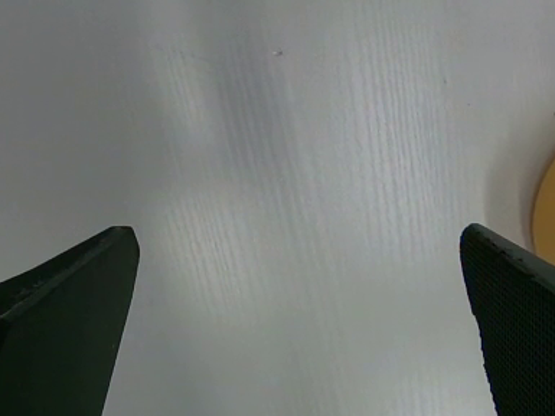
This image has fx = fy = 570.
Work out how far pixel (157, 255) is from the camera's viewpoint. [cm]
25.7 cm
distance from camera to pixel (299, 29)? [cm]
25.0 cm
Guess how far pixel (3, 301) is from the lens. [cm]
9.6 cm
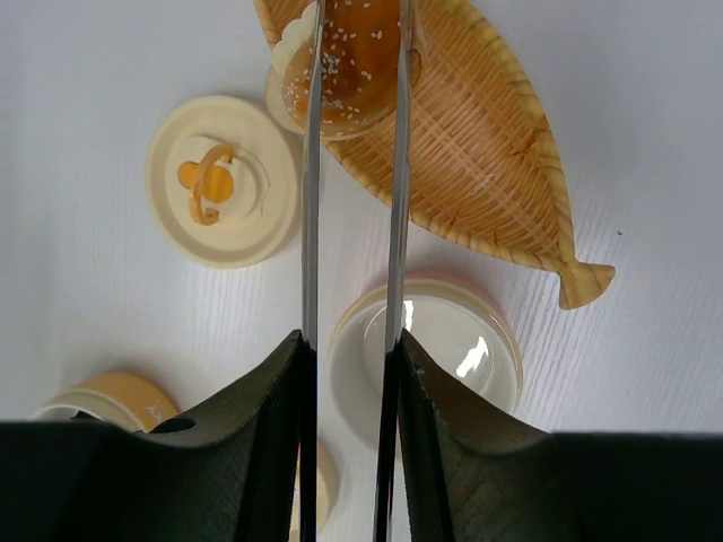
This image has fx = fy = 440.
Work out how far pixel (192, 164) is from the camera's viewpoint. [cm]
29.7 cm
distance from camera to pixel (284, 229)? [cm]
29.5 cm
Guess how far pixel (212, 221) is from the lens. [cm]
30.1 cm
